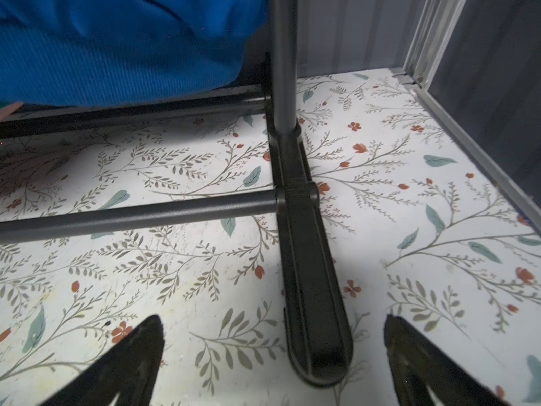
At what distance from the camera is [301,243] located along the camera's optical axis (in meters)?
0.160

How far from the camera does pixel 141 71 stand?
0.141 metres

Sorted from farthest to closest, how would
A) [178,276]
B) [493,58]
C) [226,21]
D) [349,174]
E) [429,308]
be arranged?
[493,58] > [349,174] > [178,276] > [429,308] > [226,21]

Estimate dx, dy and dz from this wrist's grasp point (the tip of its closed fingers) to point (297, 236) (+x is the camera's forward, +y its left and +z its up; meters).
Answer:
(0.068, -0.016, 0.027)

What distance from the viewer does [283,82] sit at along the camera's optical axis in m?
0.195

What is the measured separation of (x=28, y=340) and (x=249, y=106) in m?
0.290

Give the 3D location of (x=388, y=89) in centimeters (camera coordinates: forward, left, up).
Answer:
(34.3, -18.2, 16.3)

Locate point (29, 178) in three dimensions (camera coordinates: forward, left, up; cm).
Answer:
(27.8, 28.5, 2.7)

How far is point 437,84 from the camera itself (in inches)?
14.57

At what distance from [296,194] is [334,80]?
10.83 inches

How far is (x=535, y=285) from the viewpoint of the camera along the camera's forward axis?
165 mm

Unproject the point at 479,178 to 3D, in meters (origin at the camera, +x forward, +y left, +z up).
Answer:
(0.228, -0.216, 0.024)

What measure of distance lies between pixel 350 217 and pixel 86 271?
0.237 metres

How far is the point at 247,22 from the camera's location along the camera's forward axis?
152 millimetres

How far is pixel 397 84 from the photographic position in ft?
1.150

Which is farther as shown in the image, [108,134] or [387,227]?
[108,134]

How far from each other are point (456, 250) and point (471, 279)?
0.023 m

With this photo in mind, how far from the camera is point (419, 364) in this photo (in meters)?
0.073

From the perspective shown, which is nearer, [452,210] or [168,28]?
[168,28]

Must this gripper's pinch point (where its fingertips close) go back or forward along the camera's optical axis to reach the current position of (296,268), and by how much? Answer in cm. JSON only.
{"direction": "forward", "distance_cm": 5.4}

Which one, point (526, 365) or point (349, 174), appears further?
point (349, 174)

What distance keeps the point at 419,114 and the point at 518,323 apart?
242 mm

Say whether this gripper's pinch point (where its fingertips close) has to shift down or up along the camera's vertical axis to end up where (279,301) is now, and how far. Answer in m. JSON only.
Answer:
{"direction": "down", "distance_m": 0.021}

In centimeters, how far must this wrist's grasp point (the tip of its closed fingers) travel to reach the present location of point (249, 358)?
7.8

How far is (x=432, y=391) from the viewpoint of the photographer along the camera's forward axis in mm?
68

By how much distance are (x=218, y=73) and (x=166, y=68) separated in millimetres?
39

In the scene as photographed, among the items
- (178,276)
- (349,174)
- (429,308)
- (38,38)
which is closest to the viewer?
(38,38)
